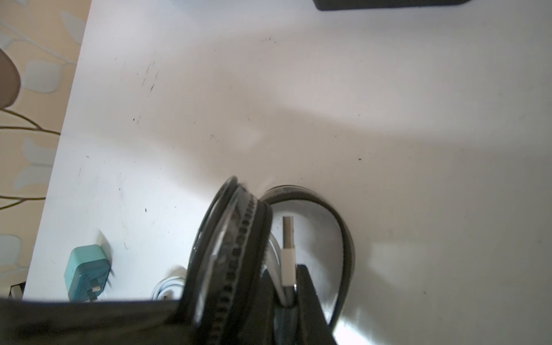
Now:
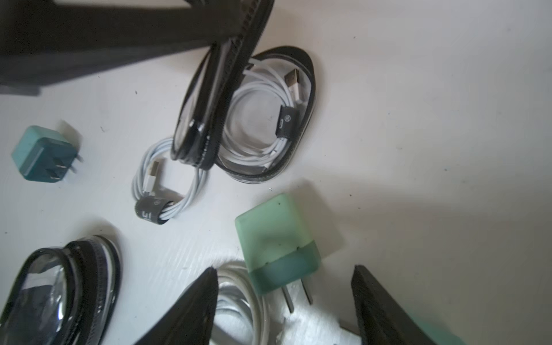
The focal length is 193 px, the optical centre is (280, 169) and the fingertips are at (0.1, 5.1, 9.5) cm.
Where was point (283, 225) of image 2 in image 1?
out of view
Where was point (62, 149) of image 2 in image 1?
[96, 270]
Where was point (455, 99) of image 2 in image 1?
out of view
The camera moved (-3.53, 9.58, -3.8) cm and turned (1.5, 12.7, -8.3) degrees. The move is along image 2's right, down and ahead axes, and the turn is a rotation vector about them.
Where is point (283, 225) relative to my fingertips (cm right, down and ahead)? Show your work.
Match in image 1: out of view, so can't triangulate
Estimated depth ≈ 11.5 cm
Right of the camera ≈ 0.2 cm
Down from the camera ≈ 3.1 cm
Offset = (right, down, depth) - fingertips = (0.2, 3.1, 11.5) - (0.1, 5.1, 9.5) = (0.1, -2.0, 2.0) cm
Between the fingers? no
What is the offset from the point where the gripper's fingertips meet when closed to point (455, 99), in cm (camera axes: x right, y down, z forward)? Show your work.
Match in image 1: out of view, so can't triangulate
Estimated depth ≈ 12.7 cm
Right of the camera ≈ 11.5 cm
Down from the camera ≈ -4.3 cm
Offset = (right, down, depth) - fingertips = (11.5, -4.3, 12.7) - (0.1, 5.1, 9.5) = (11.4, -9.4, 3.2) cm
Between the fingers? no
